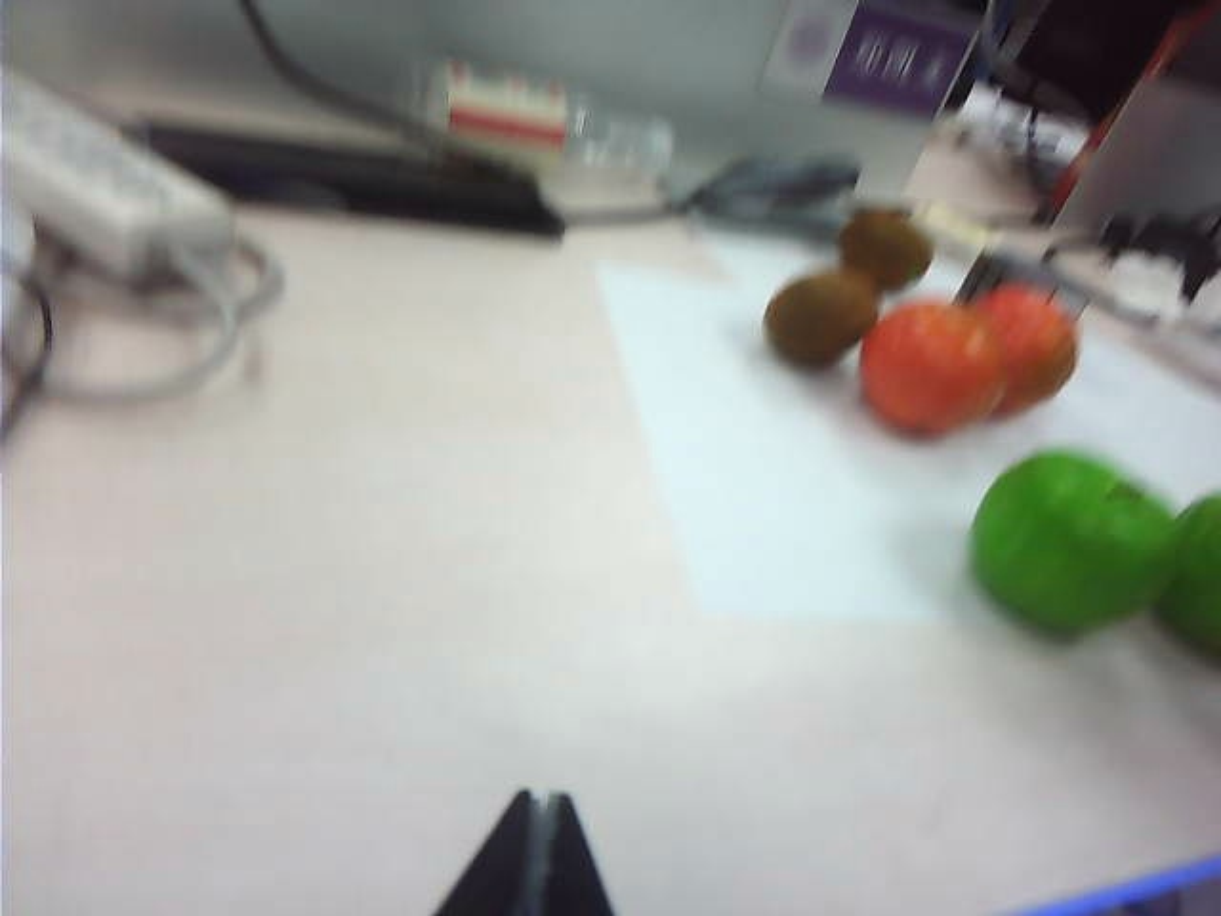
| the kiwi seen at 821,313 grip opening (centimetres) | 7 |
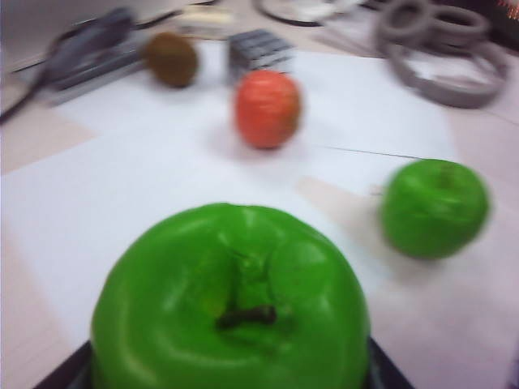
| the orange fruit seen at 268,107 grip opening (centimetres) | 6 |
